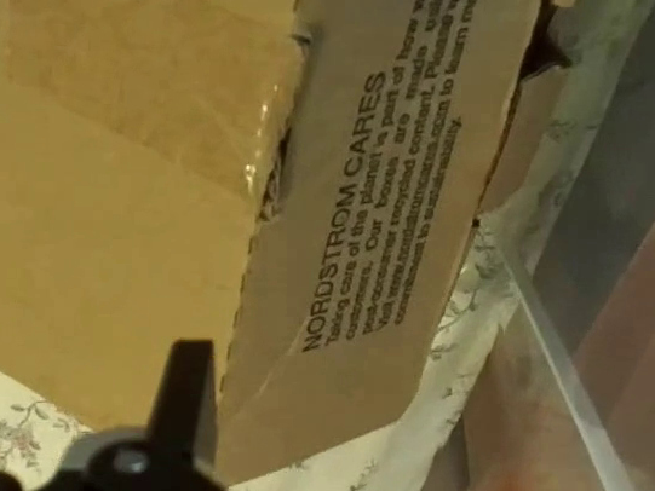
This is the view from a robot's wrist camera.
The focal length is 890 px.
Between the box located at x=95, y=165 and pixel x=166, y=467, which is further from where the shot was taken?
The box located at x=95, y=165.

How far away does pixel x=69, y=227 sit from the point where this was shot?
Around 12.4 inches.

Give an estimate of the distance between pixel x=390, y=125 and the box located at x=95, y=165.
Around 3.9 inches.

